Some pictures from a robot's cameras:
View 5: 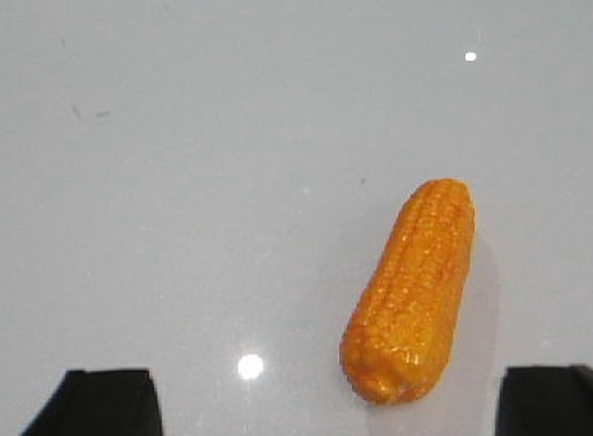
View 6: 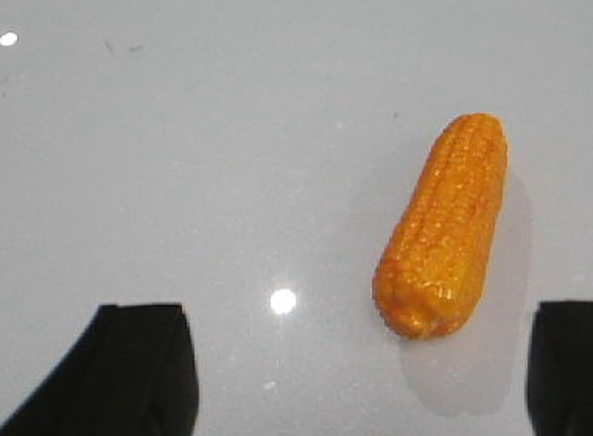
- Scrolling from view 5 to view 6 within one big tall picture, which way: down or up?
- down
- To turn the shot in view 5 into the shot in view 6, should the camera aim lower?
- yes
